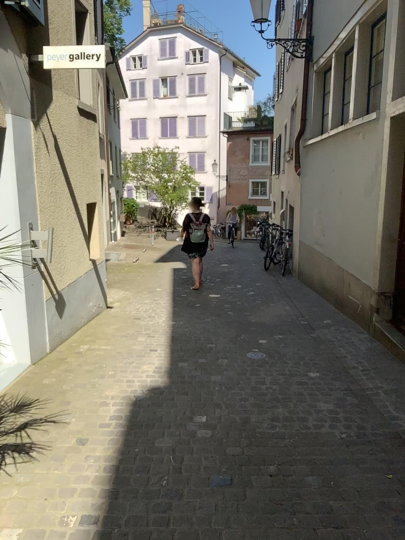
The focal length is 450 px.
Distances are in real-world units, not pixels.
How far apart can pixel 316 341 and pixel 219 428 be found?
2.16 meters

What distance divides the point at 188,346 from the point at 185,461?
217 cm

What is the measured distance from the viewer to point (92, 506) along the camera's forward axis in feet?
7.29

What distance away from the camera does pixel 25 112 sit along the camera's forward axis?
12.4 feet

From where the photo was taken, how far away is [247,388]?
3660mm

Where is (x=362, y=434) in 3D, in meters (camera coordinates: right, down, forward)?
(1.04, 1.08, 2.93)

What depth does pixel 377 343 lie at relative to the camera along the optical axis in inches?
183

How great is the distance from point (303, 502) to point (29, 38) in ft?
13.7

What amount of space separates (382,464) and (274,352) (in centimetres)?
198

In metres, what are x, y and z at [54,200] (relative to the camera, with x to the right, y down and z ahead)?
(-1.49, -0.68, 4.53)

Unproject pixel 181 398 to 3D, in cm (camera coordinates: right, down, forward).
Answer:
(-17, 99, 344)

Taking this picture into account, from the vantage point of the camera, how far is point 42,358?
14.1ft

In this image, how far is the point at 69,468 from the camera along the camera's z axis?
2521 mm

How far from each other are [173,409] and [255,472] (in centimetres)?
92

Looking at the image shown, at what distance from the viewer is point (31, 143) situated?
12.9ft

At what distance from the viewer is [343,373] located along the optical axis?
12.9 ft

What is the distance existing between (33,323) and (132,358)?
968 millimetres

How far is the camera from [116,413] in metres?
3.17
